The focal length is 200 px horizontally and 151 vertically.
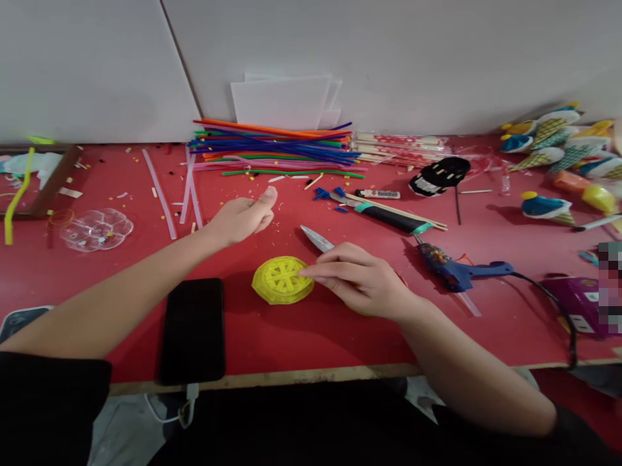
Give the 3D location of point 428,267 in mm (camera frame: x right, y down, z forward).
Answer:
(182, 74, 366)

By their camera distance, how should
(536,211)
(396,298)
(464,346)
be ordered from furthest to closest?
(536,211)
(464,346)
(396,298)

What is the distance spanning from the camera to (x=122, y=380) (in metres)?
0.206

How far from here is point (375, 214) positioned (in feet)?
1.321

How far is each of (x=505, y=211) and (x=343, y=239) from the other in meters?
0.343

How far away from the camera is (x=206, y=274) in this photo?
0.283 m

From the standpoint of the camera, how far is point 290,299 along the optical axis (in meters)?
0.240

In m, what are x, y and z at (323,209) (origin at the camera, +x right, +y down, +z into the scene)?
(0.021, -0.058, 0.394)

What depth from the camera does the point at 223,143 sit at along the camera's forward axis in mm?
384

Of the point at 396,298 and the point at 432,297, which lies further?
the point at 432,297

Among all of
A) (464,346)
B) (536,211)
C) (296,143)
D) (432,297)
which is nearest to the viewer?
(464,346)

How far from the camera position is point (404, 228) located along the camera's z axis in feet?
1.304

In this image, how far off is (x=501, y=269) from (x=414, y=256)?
11.9 centimetres

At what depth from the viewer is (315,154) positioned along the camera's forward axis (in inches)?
16.71

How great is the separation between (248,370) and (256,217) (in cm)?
25.6

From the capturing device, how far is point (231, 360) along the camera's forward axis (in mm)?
241

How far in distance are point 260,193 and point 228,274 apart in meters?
0.210

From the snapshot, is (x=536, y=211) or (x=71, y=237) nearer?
(x=71, y=237)

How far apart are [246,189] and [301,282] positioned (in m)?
0.270

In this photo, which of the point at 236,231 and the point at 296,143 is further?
the point at 296,143

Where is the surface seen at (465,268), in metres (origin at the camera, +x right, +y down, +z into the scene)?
(0.226, 0.072, 0.356)

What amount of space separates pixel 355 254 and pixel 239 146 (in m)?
0.356

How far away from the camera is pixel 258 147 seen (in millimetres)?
398
